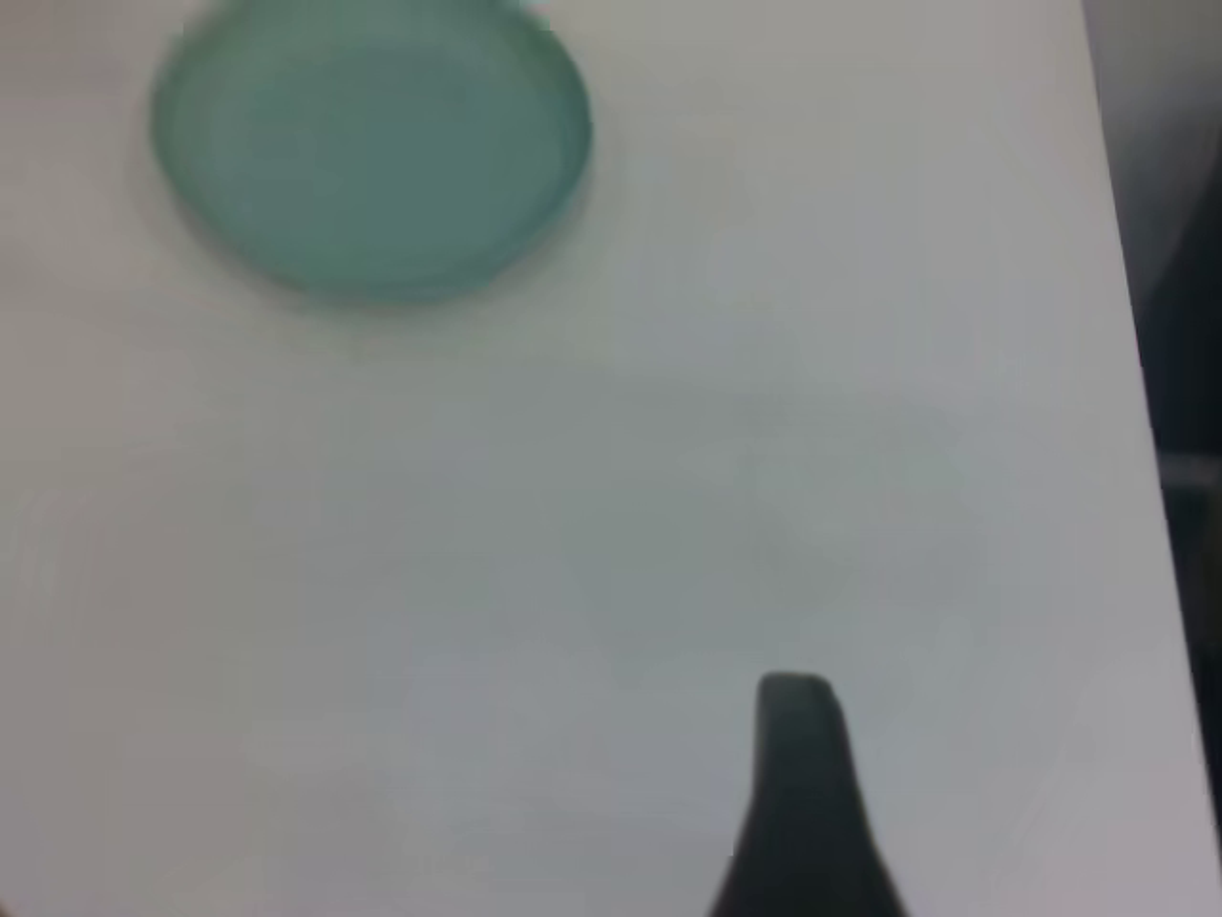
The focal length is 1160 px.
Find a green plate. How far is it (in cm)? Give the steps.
Location: (375, 149)
Edge pixels: (155, 151), (589, 151)
Size in the image = 589 − 155 = 434 px
Actual size ≈ 19.9 cm
Distance = focal length × actual size ÷ size in the image = 1160 × 19.9 ÷ 434 = 53.2 cm
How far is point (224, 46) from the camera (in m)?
0.572
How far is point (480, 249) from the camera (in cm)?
53.5
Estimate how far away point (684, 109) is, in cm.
59.5
